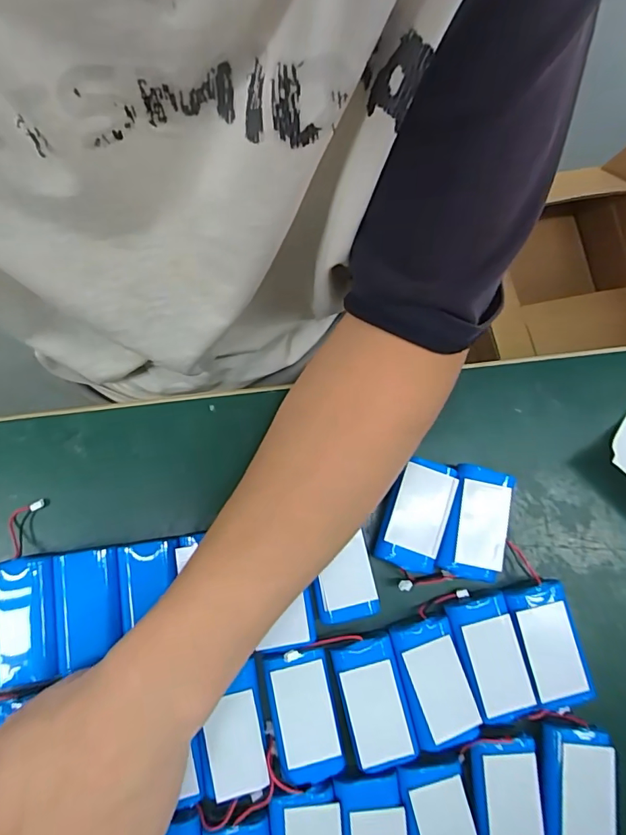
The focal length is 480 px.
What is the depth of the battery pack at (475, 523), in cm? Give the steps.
Opposite edges: (489, 469), (466, 579)
Actual size ≈ 7.0 cm
Size in the image = sqrt((489 - 466)^2 + (579 - 469)^2) = 112 px
Distance from the camera = focal length * actual size / size in the image = 480 * 7.0 / 112 = 30.0 cm
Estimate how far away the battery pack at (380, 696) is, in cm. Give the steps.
Opposite edges: (358, 641), (390, 768)
Actual size ≈ 7.5 cm
Size in the image = sqrt((390 - 358)^2 + (768 - 641)^2) = 131 px
Distance from the camera = focal length * actual size / size in the image = 480 * 7.5 / 131 = 27.5 cm
